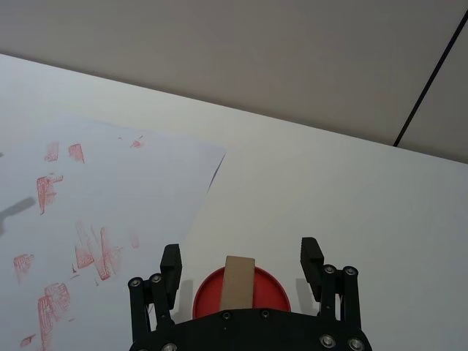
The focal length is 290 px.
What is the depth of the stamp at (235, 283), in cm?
17.4
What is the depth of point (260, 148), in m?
0.315
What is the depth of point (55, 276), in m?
0.206
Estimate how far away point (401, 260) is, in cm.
22.9
